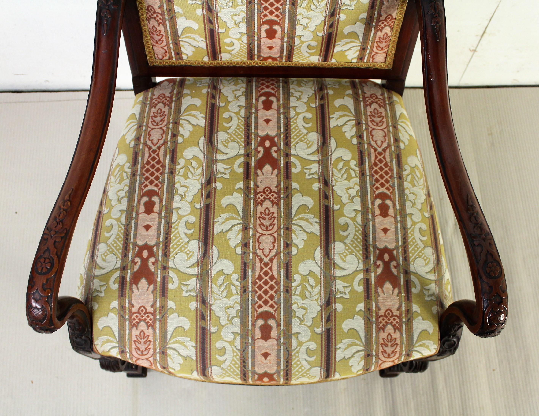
<question>Tell me how wide the seat cushion @ (266, 234) is.
1. 33.7 inches
2. 13.4 inches
3. 8.5 inches
4. 21.3 inches</question>
<answer>4</answer>
